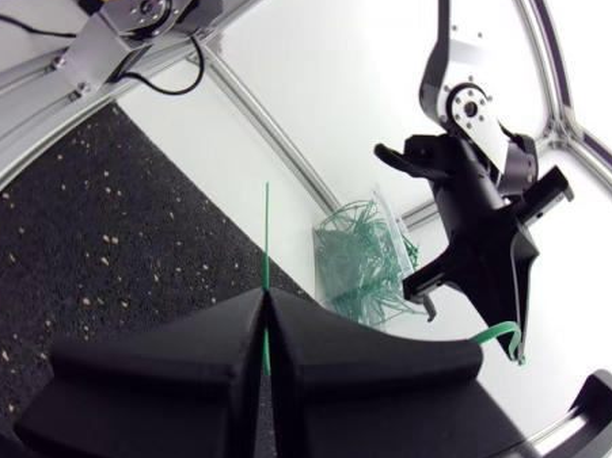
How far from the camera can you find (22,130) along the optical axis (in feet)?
0.466

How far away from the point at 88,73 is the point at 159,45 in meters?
0.199

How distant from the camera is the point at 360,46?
58.5 centimetres

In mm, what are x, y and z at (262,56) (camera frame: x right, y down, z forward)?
(-86, -374, 589)

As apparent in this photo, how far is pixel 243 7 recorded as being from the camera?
0.486m

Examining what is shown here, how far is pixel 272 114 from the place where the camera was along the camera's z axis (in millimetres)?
679

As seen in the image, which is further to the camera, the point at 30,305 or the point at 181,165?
the point at 181,165

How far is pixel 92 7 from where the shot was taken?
0.281 metres

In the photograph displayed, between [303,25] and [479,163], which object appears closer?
[479,163]

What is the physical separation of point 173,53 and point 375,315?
572mm

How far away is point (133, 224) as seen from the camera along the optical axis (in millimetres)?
242

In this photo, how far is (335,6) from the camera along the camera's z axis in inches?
20.61

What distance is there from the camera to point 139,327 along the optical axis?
0.666ft

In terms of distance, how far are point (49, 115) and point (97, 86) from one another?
2.58 inches

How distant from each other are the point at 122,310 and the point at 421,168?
0.846 ft

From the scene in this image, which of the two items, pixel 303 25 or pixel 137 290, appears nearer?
pixel 137 290

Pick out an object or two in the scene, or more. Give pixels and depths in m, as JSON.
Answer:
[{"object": "bin", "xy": [357, 256], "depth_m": 0.535}]

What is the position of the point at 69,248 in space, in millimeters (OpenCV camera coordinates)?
(-168, 17, 174)
